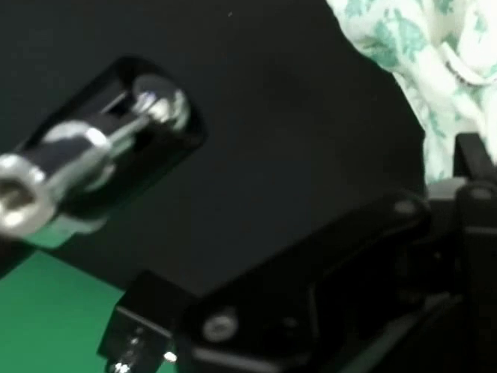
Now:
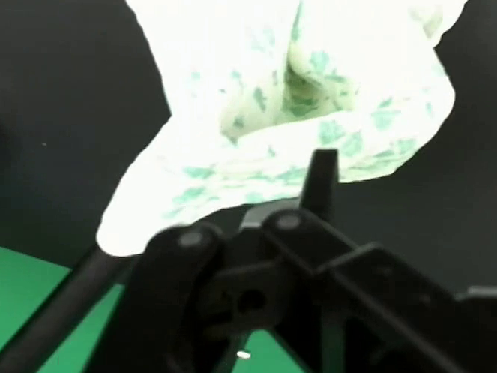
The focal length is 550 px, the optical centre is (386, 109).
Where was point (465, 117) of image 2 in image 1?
hidden
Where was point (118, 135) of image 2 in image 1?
[36, 73]
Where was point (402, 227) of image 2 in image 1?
hidden
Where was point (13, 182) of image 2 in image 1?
out of view
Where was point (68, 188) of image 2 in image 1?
out of view
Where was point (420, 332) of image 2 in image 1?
on the gripper
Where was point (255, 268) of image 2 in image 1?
on the gripper
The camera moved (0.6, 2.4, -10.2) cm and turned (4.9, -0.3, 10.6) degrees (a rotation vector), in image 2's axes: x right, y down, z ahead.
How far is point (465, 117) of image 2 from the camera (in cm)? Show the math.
Match in image 1: hidden, so can't triangulate
Depth by eye ~ 38.8 cm
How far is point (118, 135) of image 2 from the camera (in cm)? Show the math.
Match in image 1: (36, 73)
Lens distortion: small
Without the rotation = (36, 73) rotated by (-4.9, 0.3, -10.6) degrees = (43, 185)
Parallax in x = 43 - 118 = -75 px
Pixels from centre = 43 - 386 = -343 px
Depth = (focal length * move right - pixels from centre * move ahead) / parallax = (550 * 0.6 - (-343) * (-10.2)) / (-75) = (330 - 3498.6) / (-75) = -3168.6 / (-75) = 42.2 cm
